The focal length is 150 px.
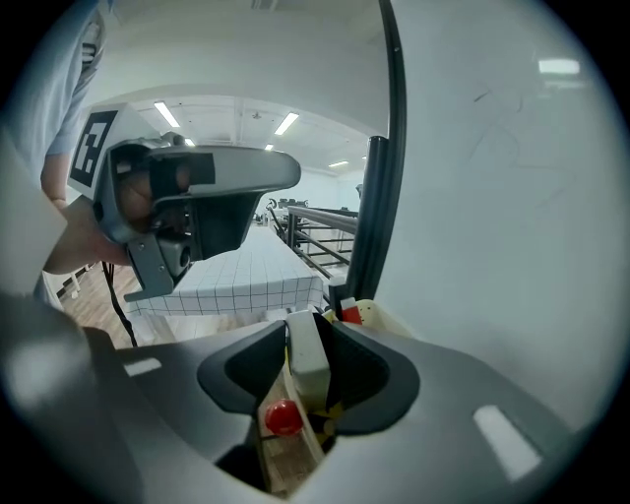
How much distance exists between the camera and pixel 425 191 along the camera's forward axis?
0.10m

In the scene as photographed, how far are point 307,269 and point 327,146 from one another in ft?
15.74

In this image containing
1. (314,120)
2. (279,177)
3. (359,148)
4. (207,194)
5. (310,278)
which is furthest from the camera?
(359,148)

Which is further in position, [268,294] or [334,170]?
[334,170]

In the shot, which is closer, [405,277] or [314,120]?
[405,277]

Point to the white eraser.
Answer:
[305, 362]

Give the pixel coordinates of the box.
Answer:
[372, 317]

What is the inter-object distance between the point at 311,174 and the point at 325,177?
493 mm

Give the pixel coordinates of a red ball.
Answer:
(283, 417)

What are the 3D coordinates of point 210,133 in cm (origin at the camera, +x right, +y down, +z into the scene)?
(-317.4, -353.6, 326.9)

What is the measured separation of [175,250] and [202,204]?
0.130ft

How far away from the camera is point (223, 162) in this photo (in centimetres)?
7.2

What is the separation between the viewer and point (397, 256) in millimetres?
129

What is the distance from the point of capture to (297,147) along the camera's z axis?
4106 millimetres

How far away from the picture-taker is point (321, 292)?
2.450 ft

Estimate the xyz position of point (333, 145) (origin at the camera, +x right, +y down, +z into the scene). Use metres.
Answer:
(0.576, -3.287, 4.101)

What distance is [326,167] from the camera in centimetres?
446.9

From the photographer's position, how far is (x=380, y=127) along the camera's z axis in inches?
65.05

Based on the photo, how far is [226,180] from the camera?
76 millimetres

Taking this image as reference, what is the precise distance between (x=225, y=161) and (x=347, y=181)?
5248 mm
